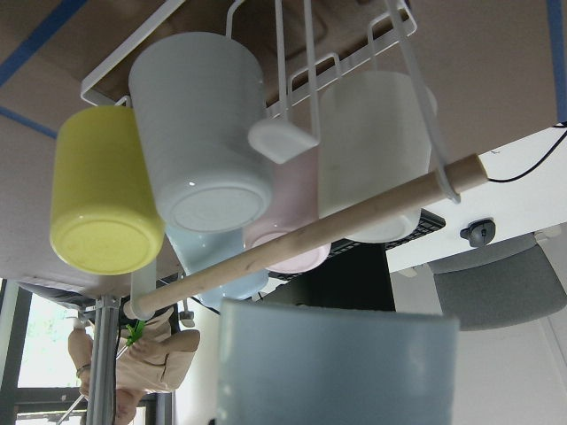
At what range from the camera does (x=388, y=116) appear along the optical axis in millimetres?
226

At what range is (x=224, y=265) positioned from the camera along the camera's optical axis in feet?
0.77

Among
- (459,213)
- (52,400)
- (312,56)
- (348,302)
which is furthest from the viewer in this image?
(52,400)

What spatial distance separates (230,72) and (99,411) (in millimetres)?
707

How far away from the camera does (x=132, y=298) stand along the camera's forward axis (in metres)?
0.29

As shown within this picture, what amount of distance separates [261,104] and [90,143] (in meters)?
0.10

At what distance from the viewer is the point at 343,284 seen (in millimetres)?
633

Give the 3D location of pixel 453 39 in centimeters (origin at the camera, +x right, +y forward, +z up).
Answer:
(13.4, 32.5, 13.7)

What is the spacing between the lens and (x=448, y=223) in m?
0.94

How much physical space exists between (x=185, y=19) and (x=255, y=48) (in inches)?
2.17

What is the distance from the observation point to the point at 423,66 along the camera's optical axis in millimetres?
349

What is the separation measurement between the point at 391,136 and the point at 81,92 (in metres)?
0.24

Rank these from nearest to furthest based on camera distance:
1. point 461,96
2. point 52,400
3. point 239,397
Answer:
point 239,397 → point 461,96 → point 52,400

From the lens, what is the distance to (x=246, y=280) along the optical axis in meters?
0.31

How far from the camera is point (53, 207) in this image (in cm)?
21.6

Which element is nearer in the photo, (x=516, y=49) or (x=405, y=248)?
(x=516, y=49)

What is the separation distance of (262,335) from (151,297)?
0.602ft

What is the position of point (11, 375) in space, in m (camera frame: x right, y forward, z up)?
(-1.210, 1.807, -0.732)

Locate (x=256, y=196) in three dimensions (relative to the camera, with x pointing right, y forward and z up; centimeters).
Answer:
(-1.3, 19.6, 0.7)

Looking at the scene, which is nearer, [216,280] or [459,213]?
[216,280]

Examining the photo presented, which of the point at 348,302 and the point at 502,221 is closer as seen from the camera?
the point at 348,302

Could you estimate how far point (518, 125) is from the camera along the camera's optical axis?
1.446 feet

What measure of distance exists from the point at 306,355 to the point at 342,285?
535 millimetres
